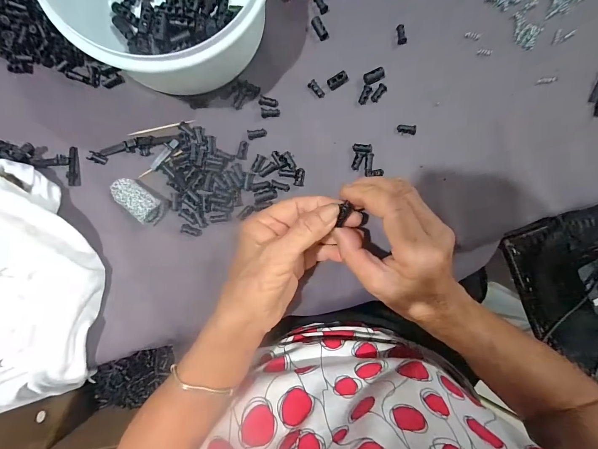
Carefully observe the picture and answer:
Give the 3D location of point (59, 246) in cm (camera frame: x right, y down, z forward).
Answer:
(-19.9, 1.8, 24.0)

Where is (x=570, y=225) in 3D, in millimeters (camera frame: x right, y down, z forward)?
(406, 2, 432)

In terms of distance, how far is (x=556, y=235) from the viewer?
0.44m

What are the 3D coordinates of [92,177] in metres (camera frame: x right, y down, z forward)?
(-0.191, -0.044, 0.266)

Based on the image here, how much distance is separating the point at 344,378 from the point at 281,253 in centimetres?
14.5

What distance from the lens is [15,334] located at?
9.35 inches

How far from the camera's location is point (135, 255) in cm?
26.5

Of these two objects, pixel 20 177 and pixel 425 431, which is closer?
pixel 425 431

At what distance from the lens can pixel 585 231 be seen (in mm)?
424

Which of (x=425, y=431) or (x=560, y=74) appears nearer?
(x=425, y=431)

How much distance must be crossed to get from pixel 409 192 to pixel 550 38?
23.8cm

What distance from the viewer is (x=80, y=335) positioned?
0.824ft

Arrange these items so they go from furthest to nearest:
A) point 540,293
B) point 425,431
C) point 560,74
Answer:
point 540,293
point 560,74
point 425,431

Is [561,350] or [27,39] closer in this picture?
[27,39]

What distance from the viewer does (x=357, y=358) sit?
0.943 feet

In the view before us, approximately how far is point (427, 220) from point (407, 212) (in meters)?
0.02

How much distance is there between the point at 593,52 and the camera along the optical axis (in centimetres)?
28.4

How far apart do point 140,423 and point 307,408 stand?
0.14 meters

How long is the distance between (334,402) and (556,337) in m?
0.45

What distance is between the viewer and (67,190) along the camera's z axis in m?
0.26

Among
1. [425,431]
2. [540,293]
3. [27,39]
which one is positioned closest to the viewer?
[425,431]

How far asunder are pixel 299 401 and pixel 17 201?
28.2 cm

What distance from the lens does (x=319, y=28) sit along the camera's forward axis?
0.27 metres
